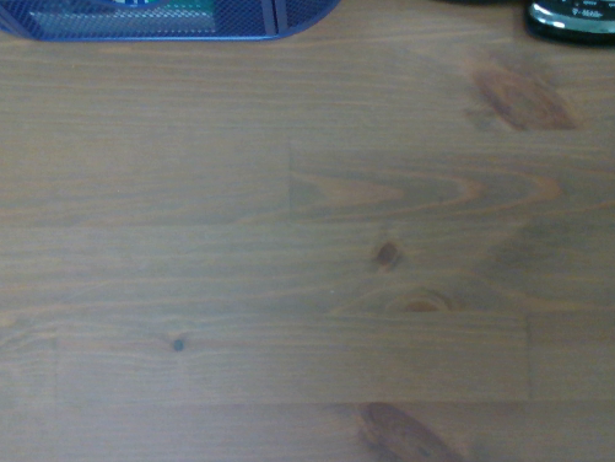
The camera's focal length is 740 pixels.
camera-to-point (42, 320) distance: 41 cm.
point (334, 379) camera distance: 41 cm.
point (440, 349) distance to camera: 41 cm.
